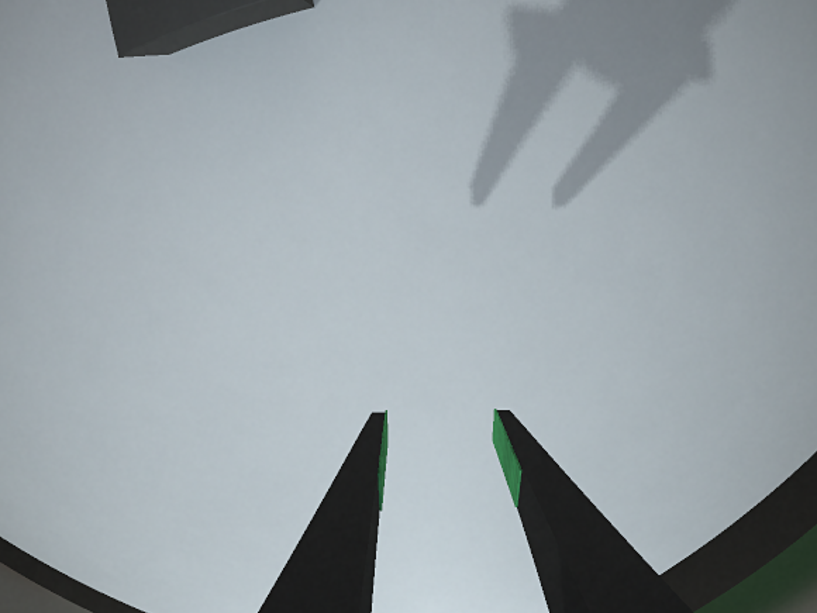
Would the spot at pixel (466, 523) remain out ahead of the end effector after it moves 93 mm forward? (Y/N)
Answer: Y
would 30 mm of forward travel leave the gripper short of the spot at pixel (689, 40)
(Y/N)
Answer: Y
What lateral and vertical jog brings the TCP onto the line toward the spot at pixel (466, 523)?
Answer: Slide 41 mm right and 203 mm down.
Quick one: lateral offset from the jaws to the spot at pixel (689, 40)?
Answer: Close to 146 mm right.
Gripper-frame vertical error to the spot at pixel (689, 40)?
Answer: Estimate: 179 mm up.
